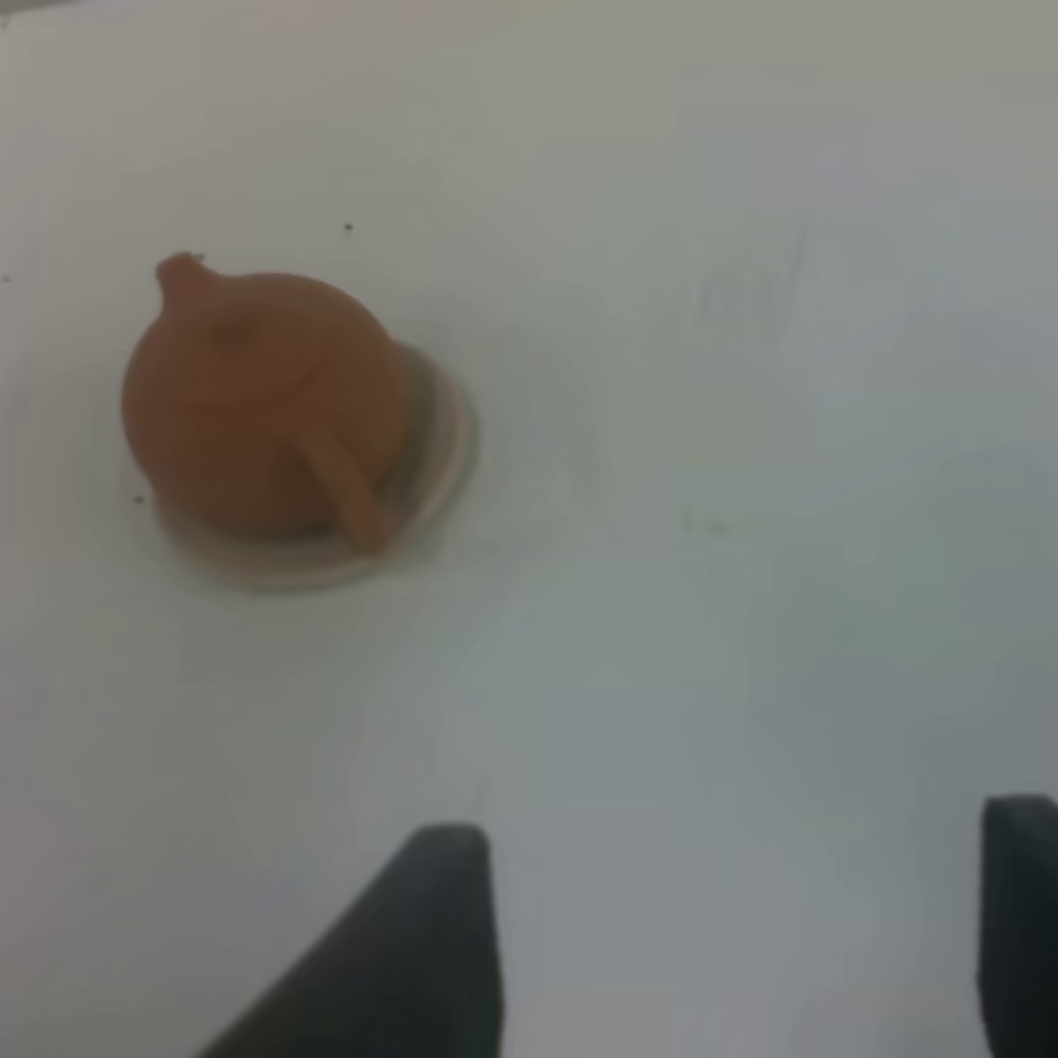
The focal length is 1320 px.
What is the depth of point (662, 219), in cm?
53.1
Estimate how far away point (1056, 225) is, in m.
0.495
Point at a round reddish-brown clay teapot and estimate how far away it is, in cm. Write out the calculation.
Position in the image: (267, 408)
Endpoints: (125, 377), (408, 434)
Span in the image = √((408 − 125)² + (434 − 377)²) = 289 px
Real span ≈ 9.0 cm
Depth = focal length × real span / span in the image = 1320 × 9.0 / 289 = 41.1 cm
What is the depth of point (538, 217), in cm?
54.3
